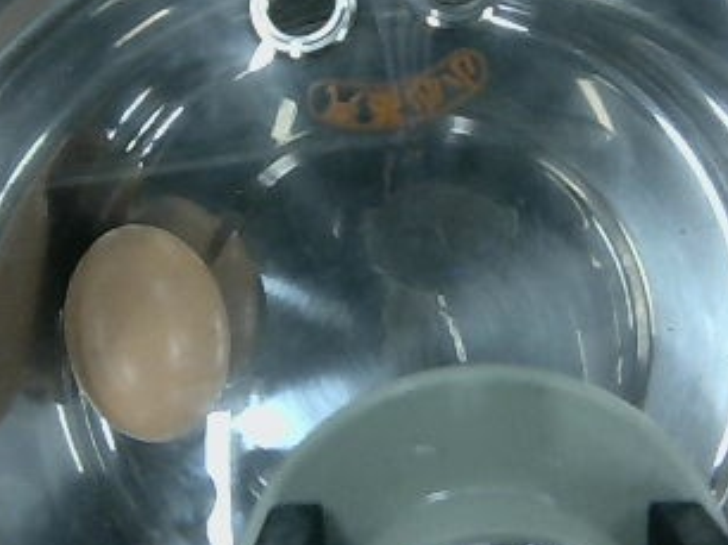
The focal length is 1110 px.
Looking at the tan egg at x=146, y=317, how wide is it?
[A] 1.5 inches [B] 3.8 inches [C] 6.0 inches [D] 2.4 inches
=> A
